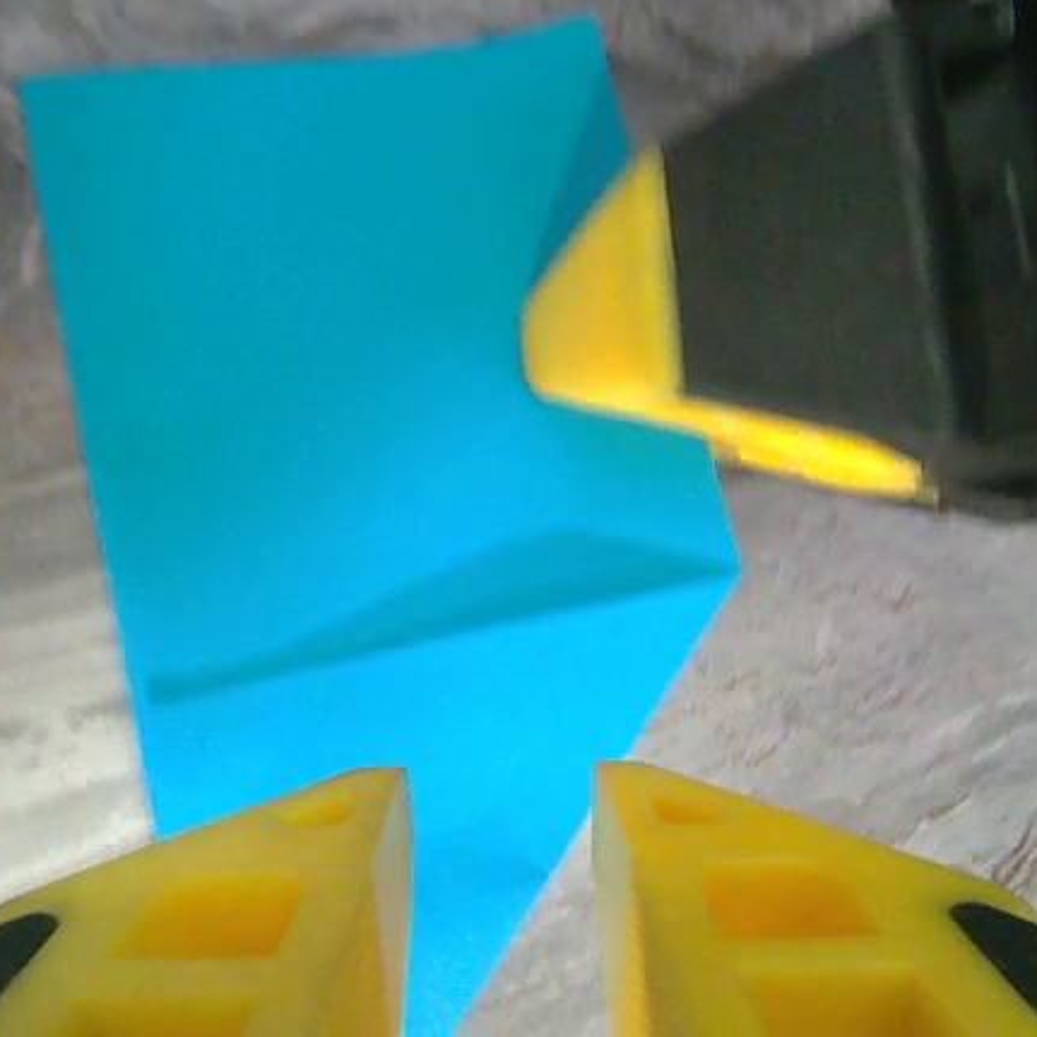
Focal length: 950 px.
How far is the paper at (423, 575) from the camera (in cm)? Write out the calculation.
Real size: about 15.2 cm
Edge pixels: (325, 59), (497, 959)
Size in pixels = sqrt((497 - 325)^2 + (959 - 59)^2) = 916 px
Distance from the camera = focal length * real size / size in pixels = 950 * 15.2 / 916 = 15.8 cm
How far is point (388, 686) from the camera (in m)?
0.150
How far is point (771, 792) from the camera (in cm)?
19.1
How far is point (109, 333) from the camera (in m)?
0.150
